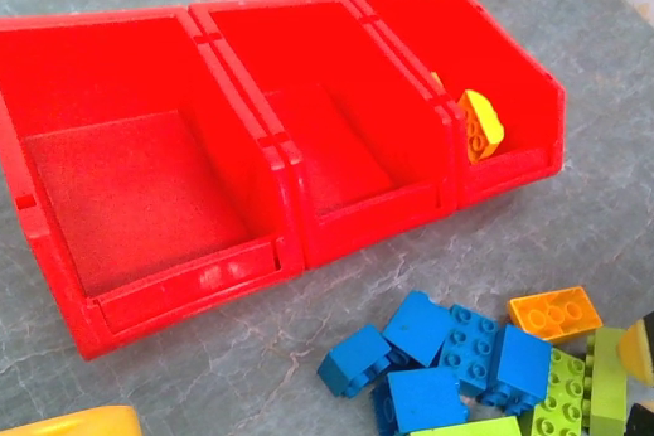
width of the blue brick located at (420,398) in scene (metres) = 0.031
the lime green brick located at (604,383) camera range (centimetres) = 30.3
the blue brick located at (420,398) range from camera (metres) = 0.263
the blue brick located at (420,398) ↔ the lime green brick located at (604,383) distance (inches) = 4.9
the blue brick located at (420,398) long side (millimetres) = 48
